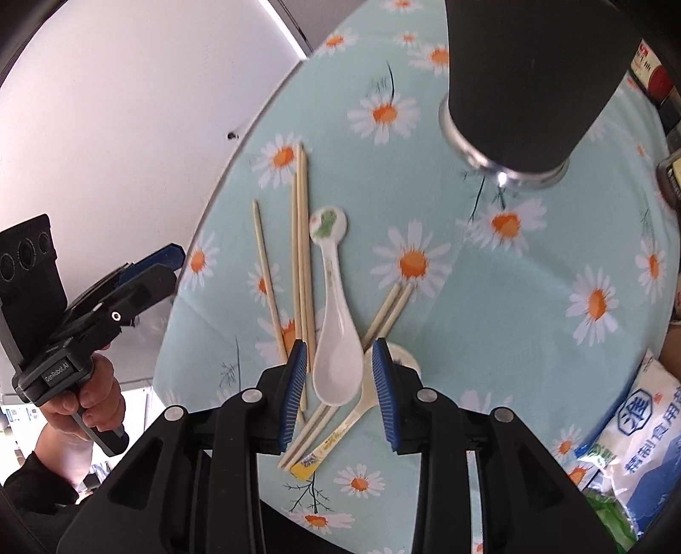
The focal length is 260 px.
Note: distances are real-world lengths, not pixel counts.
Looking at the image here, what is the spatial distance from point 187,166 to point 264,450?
4.762ft

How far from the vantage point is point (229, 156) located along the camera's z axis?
1300 millimetres

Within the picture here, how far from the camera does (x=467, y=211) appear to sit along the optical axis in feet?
0.532

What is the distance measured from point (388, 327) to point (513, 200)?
0.130 meters

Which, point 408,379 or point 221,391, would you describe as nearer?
point 408,379

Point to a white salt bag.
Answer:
[643, 431]

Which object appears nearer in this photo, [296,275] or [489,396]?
[489,396]

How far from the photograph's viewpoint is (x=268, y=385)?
87 millimetres

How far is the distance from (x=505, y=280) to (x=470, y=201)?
60mm

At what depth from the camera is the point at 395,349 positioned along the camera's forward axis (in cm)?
15.6

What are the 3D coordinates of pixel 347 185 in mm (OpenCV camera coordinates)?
(8, -76, 192)

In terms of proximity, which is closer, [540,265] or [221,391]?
[540,265]

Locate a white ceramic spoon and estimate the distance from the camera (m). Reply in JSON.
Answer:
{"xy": [336, 362], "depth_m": 0.170}

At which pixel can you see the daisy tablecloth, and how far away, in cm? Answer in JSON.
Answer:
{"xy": [532, 298], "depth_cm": 14.3}

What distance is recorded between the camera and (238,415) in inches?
2.64

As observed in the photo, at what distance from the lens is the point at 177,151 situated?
1007mm

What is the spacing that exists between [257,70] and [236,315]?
61.56 inches

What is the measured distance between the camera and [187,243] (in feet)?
4.417

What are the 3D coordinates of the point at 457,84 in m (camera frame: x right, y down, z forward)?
(0.076, -0.126, 0.117)

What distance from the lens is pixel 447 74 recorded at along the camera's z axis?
0.170m
